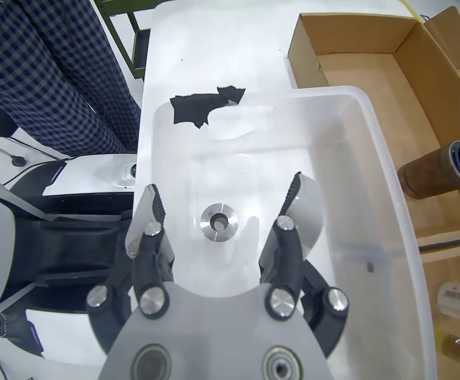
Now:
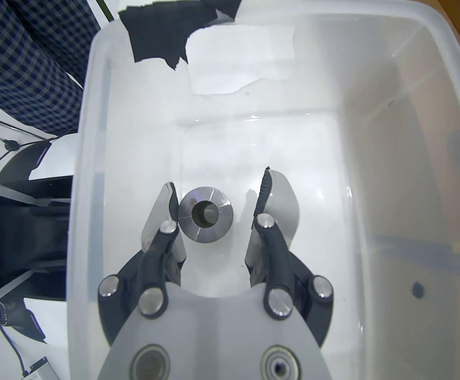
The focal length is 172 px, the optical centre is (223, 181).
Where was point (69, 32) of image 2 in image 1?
[91, 69]
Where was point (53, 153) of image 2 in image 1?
[68, 172]
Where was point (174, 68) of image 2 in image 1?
[199, 127]
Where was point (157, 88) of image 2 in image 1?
[184, 135]
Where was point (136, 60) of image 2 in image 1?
[174, 123]
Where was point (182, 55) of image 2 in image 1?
[205, 120]
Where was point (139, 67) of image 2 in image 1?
[175, 126]
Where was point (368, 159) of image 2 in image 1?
[330, 185]
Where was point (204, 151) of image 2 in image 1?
[212, 177]
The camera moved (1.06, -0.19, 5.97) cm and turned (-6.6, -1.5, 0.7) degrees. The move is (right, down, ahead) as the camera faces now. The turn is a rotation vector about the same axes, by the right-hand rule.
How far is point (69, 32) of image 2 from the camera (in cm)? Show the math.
In image 1: (91, 69)
Lens distortion: too large to triangulate
Depth by eye: about 40.5 cm
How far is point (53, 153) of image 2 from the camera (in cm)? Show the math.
In image 1: (68, 172)
Lens distortion: too large to triangulate
Depth by eye: about 45.7 cm
